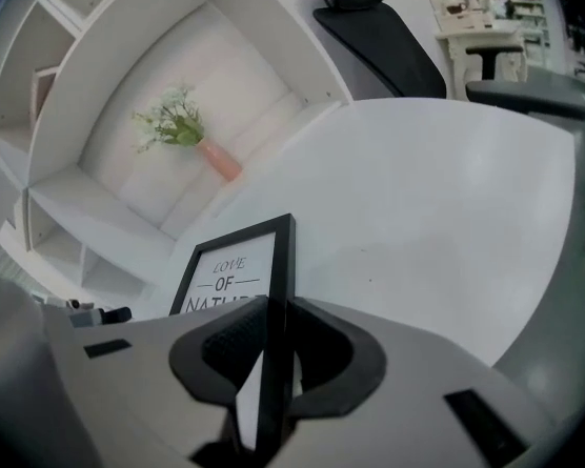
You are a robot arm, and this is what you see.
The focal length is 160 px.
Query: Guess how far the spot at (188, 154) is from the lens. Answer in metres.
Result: 0.418
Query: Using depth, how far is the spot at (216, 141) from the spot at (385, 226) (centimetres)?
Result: 53.1
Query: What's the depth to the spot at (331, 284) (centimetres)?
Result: 10.7
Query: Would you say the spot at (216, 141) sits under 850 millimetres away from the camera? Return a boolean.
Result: true
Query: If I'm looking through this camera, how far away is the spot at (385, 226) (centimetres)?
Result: 10.5
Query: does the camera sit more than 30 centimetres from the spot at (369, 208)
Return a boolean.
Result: false
